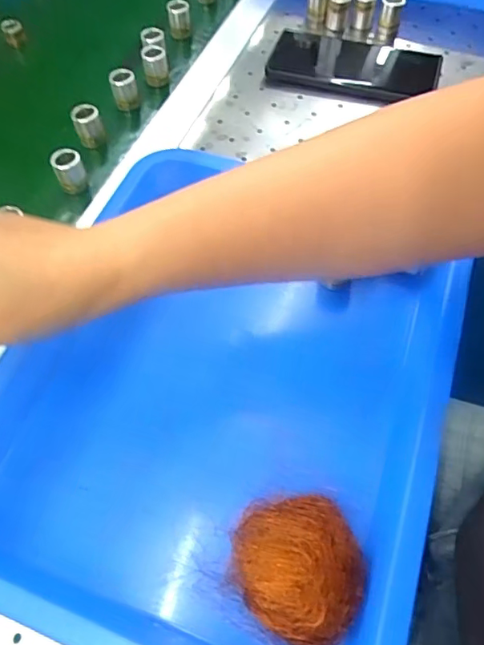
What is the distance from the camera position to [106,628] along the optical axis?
23.5cm

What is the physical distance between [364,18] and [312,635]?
1.825ft

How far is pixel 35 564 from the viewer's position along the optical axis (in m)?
0.267

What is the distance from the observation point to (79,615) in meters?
0.238

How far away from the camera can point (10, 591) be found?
0.796ft

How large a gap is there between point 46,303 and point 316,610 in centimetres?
18.9

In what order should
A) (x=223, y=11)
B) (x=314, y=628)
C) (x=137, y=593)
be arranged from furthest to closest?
(x=223, y=11), (x=137, y=593), (x=314, y=628)

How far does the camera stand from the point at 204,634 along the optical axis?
25.5cm

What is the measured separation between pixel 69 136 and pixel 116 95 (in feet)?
0.194

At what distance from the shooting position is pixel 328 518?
0.255 metres

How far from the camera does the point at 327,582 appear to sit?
23.5cm

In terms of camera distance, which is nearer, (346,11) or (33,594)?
(33,594)

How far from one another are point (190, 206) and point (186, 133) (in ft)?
0.805

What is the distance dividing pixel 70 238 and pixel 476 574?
33.7 cm

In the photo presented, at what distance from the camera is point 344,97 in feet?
1.569

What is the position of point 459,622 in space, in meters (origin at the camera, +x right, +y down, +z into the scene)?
(0.146, 0.202, 0.341)

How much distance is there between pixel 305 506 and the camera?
10.21 inches

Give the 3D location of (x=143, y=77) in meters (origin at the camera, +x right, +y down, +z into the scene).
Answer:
(-0.099, -0.244, 0.499)

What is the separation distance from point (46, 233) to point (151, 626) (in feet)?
0.666

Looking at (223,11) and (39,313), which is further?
(223,11)

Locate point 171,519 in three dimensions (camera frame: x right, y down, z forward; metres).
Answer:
(-0.043, 0.120, 0.305)

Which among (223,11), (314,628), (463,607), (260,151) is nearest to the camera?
(314,628)

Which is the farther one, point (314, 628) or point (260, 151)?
point (260, 151)
